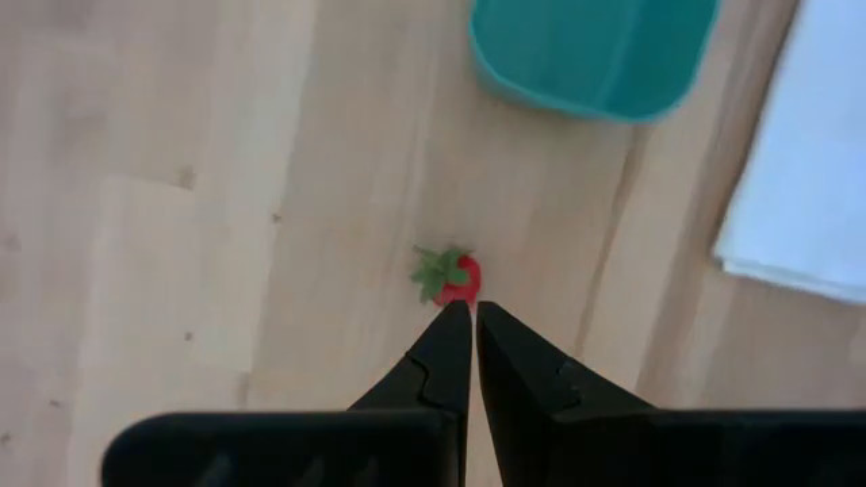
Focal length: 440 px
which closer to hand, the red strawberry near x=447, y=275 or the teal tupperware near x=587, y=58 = The red strawberry.
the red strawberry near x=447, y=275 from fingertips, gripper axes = Left 0.5 cm; down 3.4 cm; forward 10.9 cm.
